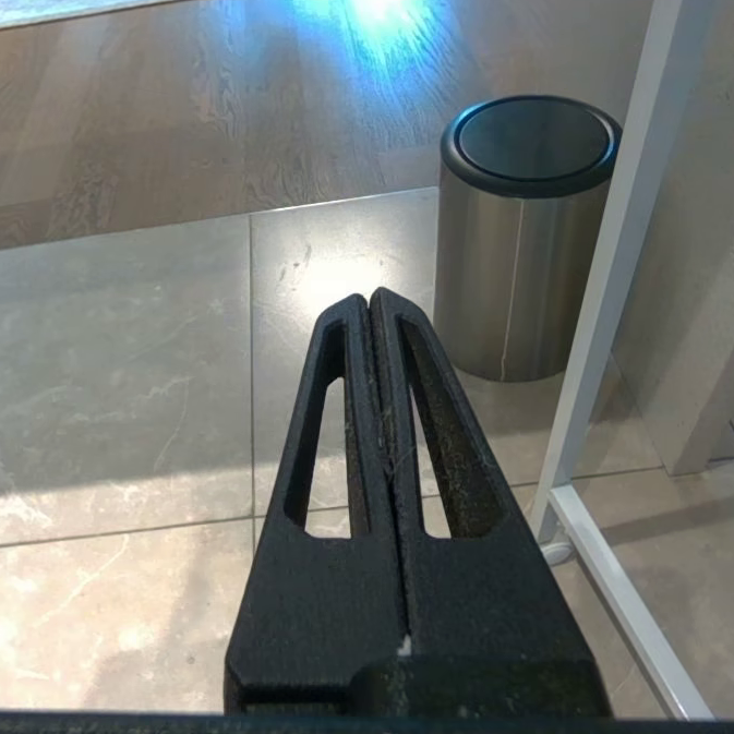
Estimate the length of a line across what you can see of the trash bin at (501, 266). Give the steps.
True size ≈ 35.7 cm
Opposite edges: (476, 374), (541, 96)
Size in the image = √((541 - 476)² + (374 - 96)²) = 285 px
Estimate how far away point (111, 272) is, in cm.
117.2
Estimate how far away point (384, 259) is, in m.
1.114
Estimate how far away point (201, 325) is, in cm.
106.8
